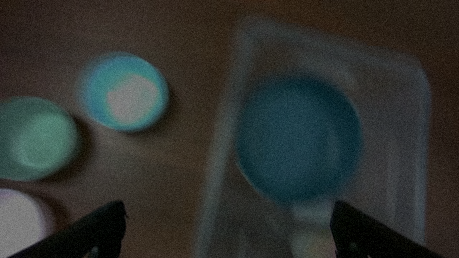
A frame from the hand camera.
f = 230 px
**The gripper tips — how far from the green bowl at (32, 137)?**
423 millimetres

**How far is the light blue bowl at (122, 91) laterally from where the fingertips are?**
187 millimetres left

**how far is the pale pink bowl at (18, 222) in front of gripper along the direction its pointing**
178 millimetres

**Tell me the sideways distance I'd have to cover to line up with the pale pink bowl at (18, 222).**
319 millimetres left

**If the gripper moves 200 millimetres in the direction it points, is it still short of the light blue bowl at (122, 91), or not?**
yes

